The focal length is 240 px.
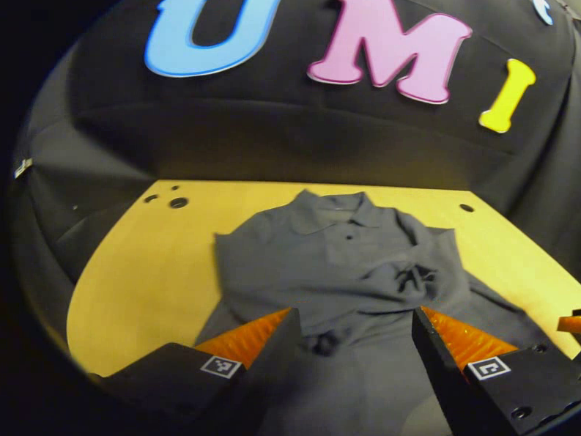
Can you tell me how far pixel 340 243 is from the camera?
46.5 cm

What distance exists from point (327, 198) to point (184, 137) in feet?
1.414

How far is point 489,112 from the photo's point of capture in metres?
0.424

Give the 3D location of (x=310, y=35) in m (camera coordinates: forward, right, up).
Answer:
(0.357, 0.002, 0.434)

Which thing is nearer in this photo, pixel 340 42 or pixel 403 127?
pixel 340 42

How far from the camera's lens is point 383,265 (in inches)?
15.18

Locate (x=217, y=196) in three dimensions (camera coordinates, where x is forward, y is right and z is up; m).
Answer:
(0.615, -0.202, 0.064)

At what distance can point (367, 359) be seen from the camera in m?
0.237

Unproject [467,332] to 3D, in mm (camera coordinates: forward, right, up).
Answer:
(81, 83, -70)

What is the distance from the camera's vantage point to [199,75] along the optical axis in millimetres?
416

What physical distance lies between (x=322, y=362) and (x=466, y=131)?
71.7cm

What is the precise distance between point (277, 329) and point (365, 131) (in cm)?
56.0

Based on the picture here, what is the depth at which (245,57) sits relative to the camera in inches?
15.51

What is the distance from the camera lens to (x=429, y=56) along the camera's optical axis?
1.149 ft

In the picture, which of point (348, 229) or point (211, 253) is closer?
point (211, 253)

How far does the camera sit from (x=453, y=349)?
7.1cm

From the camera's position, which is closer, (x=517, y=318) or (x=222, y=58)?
(x=517, y=318)

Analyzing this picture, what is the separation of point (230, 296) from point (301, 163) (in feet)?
1.422

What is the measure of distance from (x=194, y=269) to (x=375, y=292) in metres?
0.301

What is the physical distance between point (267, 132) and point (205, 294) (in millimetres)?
432

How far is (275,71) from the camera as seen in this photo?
1.395 ft
